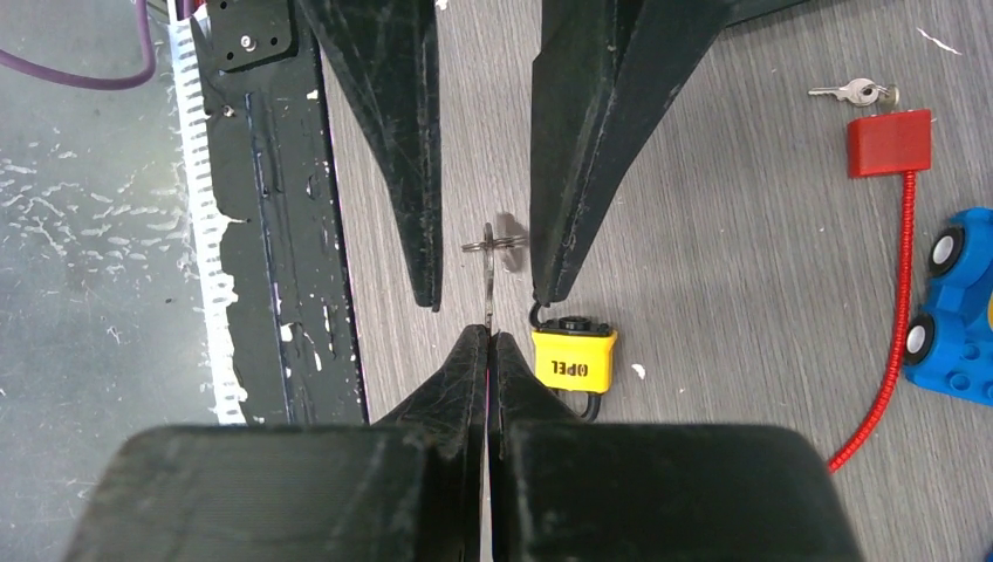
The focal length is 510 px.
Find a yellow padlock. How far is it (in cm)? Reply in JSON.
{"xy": [574, 342], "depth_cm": 29.5}
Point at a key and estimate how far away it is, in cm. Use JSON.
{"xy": [860, 93], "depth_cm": 27.9}
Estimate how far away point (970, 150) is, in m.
0.268
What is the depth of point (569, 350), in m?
0.296
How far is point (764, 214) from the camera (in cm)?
29.4
